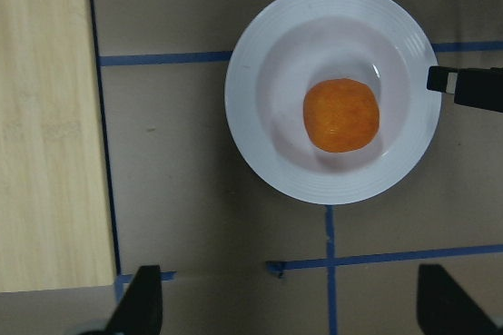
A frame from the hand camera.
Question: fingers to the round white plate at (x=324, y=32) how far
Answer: The round white plate at (x=324, y=32) is 31.6 centimeters away.

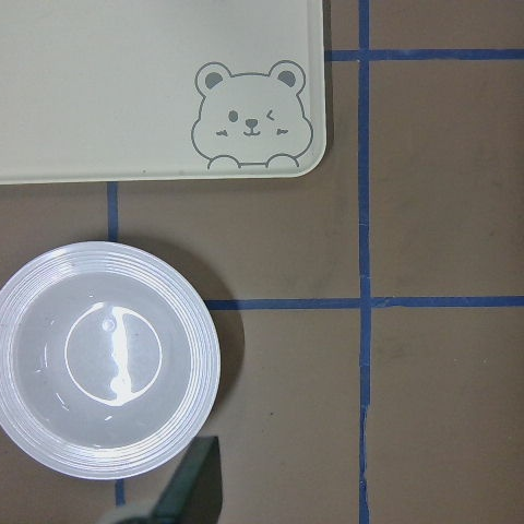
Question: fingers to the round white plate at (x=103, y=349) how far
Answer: The round white plate at (x=103, y=349) is 40.8 centimeters away.

